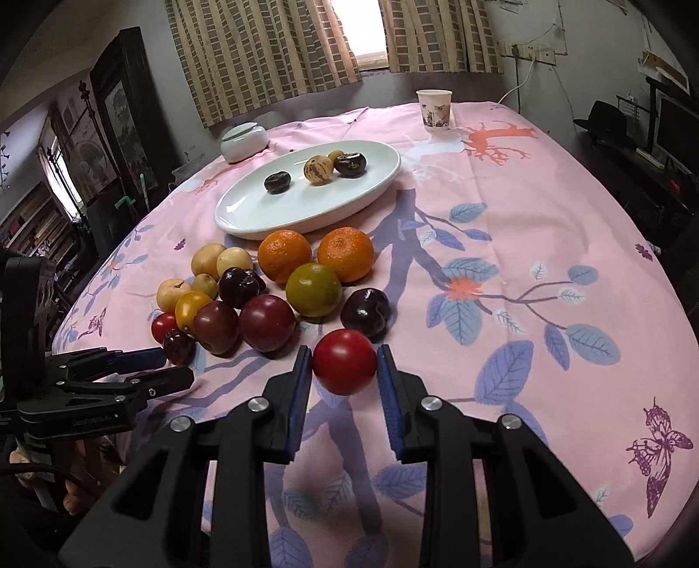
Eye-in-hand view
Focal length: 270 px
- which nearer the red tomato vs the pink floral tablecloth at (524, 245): The red tomato.
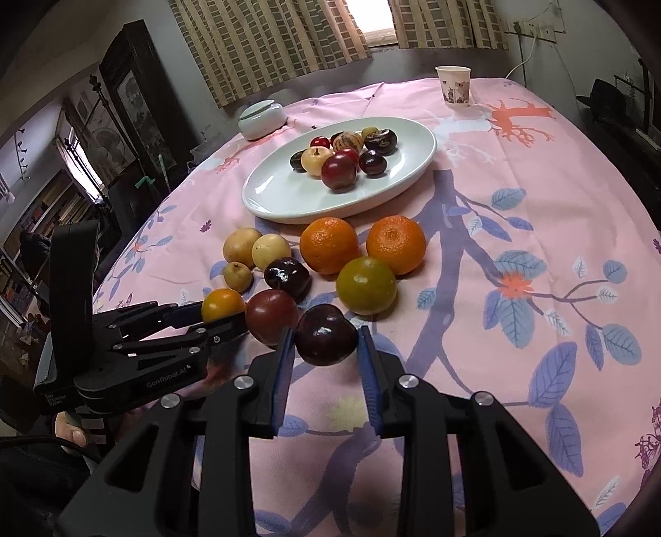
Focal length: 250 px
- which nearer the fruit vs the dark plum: The dark plum.
